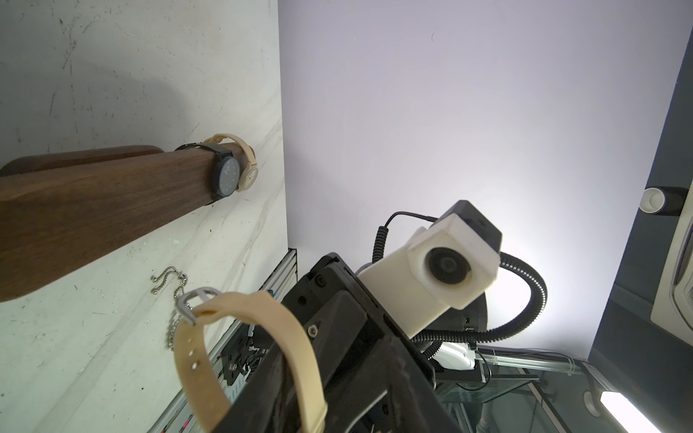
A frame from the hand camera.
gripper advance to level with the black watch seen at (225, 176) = 17.3 centimeters
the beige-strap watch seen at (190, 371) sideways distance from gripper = left by 6.3 centimeters
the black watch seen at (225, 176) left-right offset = left by 11.7 centimeters
